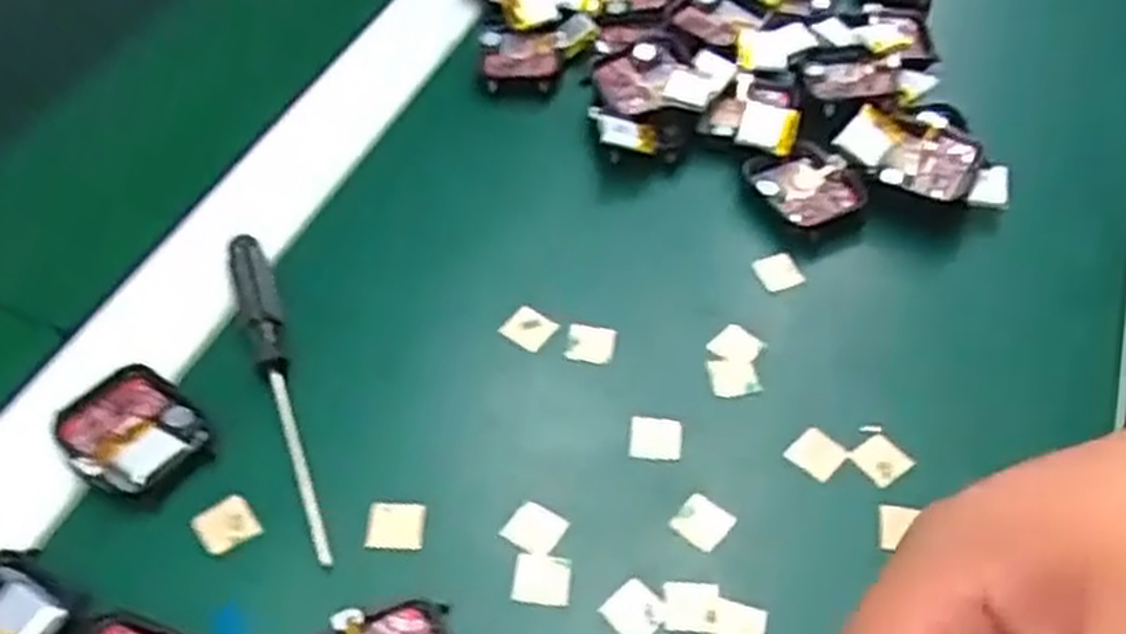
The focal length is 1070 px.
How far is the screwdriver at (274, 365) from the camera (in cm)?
35.0
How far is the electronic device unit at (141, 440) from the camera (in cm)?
33.7
